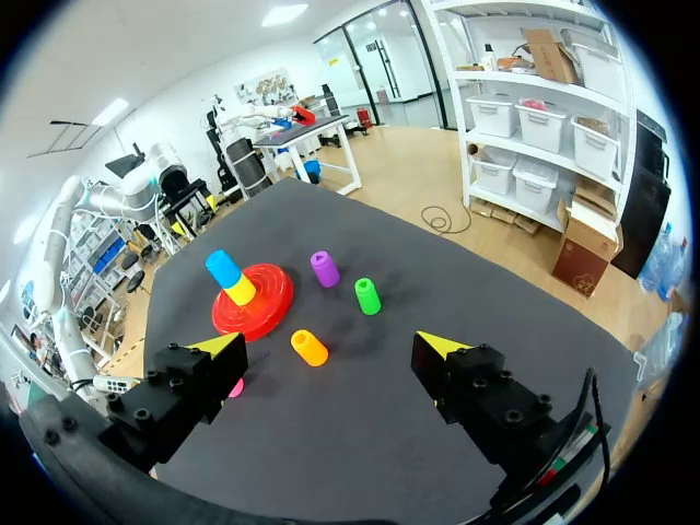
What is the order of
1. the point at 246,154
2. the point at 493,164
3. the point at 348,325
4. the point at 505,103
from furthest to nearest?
the point at 246,154
the point at 493,164
the point at 505,103
the point at 348,325

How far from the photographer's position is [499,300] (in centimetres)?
26.1

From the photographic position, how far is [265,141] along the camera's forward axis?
181.6 cm

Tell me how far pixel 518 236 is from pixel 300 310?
1407 millimetres

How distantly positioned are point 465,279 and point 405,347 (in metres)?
0.137

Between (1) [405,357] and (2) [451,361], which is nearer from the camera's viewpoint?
(2) [451,361]

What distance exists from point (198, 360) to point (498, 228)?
1590 mm

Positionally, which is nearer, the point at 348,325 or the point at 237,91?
the point at 348,325

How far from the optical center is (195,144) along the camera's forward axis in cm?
265.7

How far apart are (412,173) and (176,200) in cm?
201.1

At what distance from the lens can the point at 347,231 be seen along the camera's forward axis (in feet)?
1.606

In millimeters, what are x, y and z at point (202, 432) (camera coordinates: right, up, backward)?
(-212, -280, -237)

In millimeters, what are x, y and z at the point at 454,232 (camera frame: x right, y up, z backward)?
(741, 146, -1330)

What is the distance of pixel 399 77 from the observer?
2774 millimetres

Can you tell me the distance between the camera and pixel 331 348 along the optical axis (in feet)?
1.000

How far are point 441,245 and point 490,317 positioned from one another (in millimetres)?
159

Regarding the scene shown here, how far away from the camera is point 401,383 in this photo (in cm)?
23.8

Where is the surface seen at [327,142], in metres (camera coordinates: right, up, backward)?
(-0.154, 1.783, -3.358)

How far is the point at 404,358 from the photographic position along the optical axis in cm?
26.1

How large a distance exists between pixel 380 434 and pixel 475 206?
1595 millimetres

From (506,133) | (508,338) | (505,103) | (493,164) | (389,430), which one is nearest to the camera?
(389,430)

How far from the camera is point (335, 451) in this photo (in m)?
0.195

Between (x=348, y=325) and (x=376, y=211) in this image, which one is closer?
(x=348, y=325)
